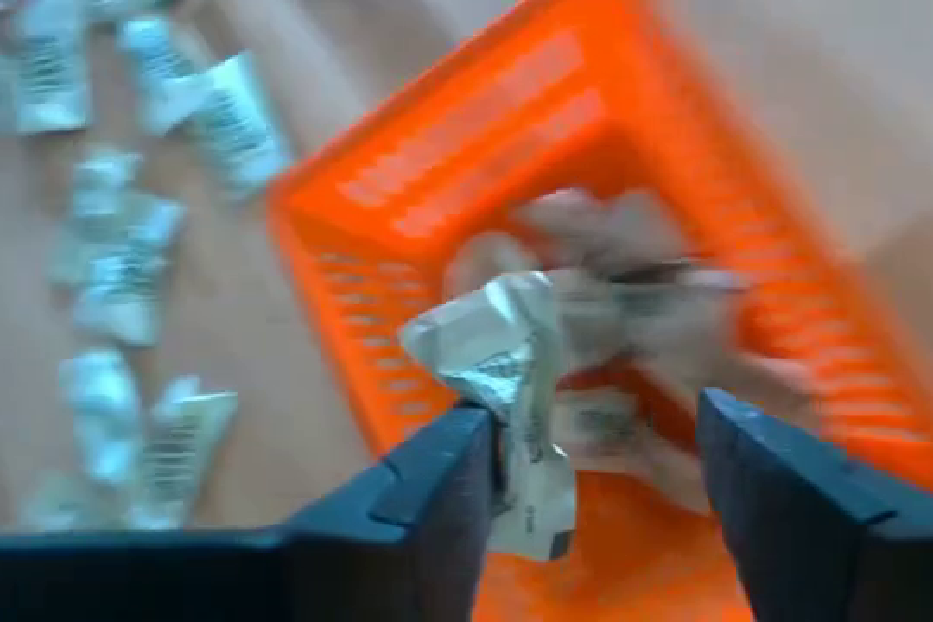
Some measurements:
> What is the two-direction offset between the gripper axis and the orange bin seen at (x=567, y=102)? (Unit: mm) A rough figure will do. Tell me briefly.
Go 6 millimeters to the left and 56 millimeters up.
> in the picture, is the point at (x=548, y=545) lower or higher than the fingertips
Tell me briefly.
The point at (x=548, y=545) is lower in the picture.
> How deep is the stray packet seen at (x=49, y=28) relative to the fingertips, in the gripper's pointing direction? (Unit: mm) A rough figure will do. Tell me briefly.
Approximately 194 millimeters.
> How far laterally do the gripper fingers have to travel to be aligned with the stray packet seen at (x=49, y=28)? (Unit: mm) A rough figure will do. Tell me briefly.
My estimate is 245 millimeters to the left.
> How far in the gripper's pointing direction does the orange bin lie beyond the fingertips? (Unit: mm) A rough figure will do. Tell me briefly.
Estimated 86 millimeters.
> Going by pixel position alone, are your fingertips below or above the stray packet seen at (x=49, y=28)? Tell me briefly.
In the photo, the fingertips are below the stray packet seen at (x=49, y=28).
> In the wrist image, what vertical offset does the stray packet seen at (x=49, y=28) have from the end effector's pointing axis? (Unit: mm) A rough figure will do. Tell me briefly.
89 millimeters up in the tool frame.
